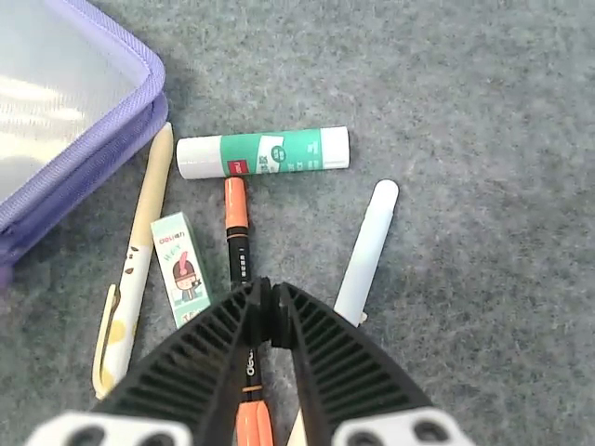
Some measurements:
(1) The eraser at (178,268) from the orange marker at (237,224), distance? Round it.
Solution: Straight line: 0.03 m.
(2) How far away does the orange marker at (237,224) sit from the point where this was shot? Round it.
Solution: I'd say 0.19 m.
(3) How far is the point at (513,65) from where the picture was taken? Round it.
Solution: Estimated at 0.22 m.
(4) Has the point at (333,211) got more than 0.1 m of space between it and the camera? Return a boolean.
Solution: true
